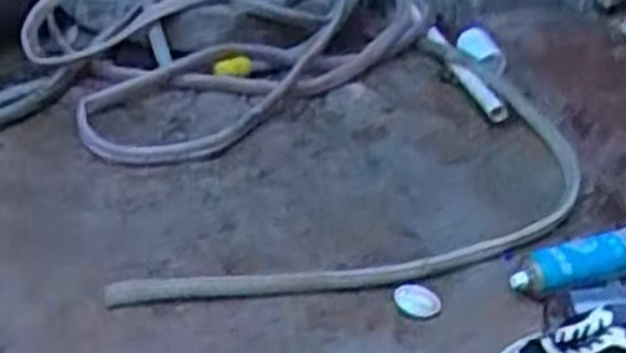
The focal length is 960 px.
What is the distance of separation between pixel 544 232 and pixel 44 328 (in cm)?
72.3

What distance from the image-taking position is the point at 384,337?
4.122ft

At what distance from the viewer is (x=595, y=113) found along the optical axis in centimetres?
158.4

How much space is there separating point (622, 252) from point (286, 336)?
1.569ft

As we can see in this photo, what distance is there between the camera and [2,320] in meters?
1.214

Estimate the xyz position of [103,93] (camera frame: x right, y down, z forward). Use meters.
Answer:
(-0.364, -0.145, 1.646)

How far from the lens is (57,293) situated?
4.179 ft

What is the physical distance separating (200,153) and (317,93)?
27.0 cm

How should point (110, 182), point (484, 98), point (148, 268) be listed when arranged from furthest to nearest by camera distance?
point (484, 98)
point (110, 182)
point (148, 268)

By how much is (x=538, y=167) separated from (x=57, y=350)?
0.849 metres

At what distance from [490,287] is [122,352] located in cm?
49.9

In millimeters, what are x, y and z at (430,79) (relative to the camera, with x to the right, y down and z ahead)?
(207, -172, 1727)

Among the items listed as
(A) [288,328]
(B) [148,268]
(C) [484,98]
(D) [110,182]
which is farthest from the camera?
(C) [484,98]

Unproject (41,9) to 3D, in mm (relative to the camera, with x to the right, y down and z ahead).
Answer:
(-481, -297, 1668)

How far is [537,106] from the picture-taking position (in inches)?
65.64

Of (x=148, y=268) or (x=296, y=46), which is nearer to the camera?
(x=148, y=268)

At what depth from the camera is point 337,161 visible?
5.159ft

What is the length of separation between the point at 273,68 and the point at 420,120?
30.8cm

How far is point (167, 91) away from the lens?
167.3 centimetres

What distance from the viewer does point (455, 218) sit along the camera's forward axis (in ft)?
4.877

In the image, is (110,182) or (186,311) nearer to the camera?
(186,311)

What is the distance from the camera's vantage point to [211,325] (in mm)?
1269

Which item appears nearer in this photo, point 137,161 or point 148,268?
point 148,268
